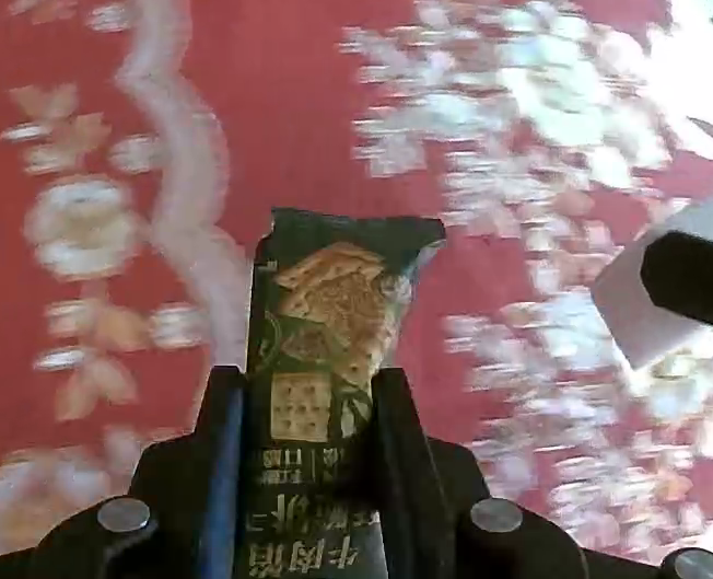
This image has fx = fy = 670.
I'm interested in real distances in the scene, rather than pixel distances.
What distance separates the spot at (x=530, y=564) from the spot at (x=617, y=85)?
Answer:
229 millimeters
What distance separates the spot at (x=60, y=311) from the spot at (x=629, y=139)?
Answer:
209 millimeters
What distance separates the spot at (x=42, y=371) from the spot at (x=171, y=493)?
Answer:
96 millimeters
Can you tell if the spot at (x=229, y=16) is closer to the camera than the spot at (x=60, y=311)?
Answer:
no
